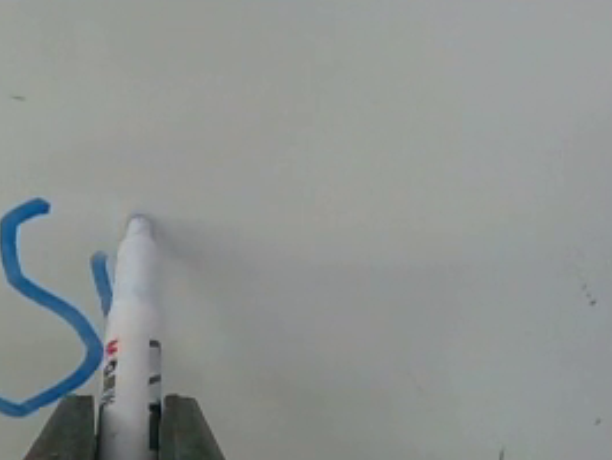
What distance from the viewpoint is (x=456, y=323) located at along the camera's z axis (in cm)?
21.7

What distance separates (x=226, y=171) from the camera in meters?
0.18

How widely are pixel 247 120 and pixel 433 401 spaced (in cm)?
8.6

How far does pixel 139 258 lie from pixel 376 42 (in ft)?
0.21

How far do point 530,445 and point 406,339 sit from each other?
0.169ft

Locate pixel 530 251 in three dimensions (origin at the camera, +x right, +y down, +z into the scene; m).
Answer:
(0.051, 0.005, 0.216)

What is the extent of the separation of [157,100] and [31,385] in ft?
0.22

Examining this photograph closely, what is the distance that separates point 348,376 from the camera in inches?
8.35

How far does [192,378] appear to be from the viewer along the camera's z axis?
19.9cm

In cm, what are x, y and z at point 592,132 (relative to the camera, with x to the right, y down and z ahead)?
(6.2, -2.1, 21.1)

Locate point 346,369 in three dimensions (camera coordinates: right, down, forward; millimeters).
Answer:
(9, 32, 211)

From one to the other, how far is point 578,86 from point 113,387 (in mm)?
124

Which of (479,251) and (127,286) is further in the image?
(479,251)

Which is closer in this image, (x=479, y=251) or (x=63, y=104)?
(x=63, y=104)

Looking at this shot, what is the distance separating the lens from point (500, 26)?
7.64 inches

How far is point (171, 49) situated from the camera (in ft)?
0.57

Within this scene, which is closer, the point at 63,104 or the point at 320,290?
the point at 63,104

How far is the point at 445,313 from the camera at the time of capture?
0.21 m

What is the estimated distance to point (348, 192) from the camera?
0.20 m

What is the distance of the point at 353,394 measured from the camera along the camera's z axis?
8.44 inches
